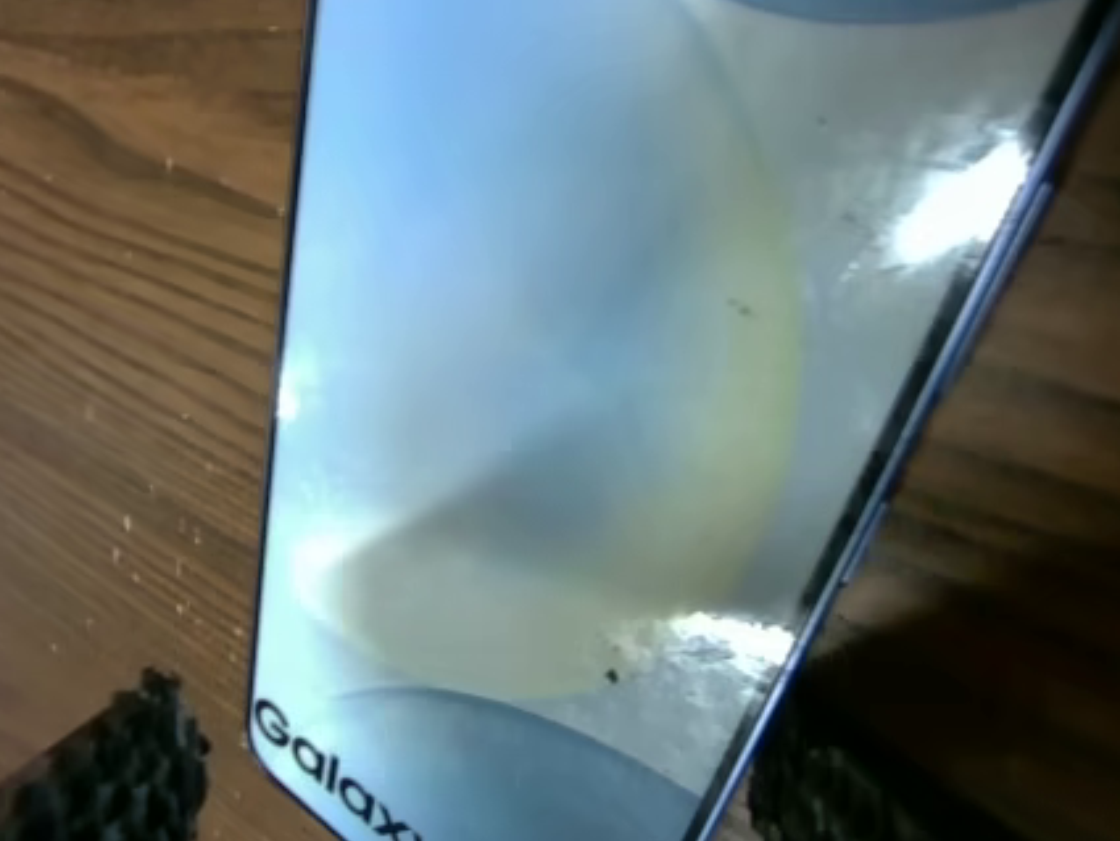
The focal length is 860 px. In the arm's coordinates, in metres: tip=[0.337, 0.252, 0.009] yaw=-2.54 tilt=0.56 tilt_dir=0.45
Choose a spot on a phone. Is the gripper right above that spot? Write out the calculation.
Phone: pixel (678, 156)
Where the gripper would land: (540, 688)
Offset right in the picture ~ 0.013 m
Offset up in the picture ~ 0.061 m
Picture right, in the arm's axes = (cos(yaw), sin(yaw)) = (cos(-2.54), sin(-2.54)) = (-0.824, -0.566)
Picture up, in the arm's axes = (-sin(yaw), cos(yaw)) = (0.566, -0.824)
Move = offset right * picture right + offset up * picture up = 0.013 * (-0.824, -0.566) + 0.061 * (0.566, -0.824) = (0.024, -0.058) m
New position = tip + move = (0.337, 0.252) + (0.024, -0.058) = (0.361, 0.194) m
Distance to move = sqrt(0.024**2 + (-0.058)**2) = 0.063 m
Lined up (within 0.02 m)? 0.063 >= 0.02, so no
